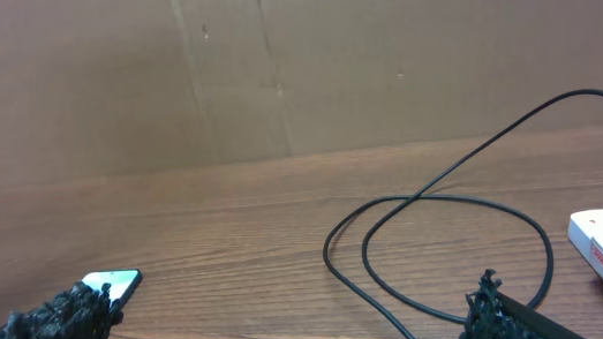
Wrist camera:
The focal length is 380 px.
Is pixel [506, 119] farther from the camera than pixel [69, 326]? Yes or no?
Yes
Is pixel [268, 7] farther from the camera than pixel [195, 121]? Yes or no?
No
Is pixel [577, 224] farther from the camera than pixel [77, 47]? Yes or no?
No
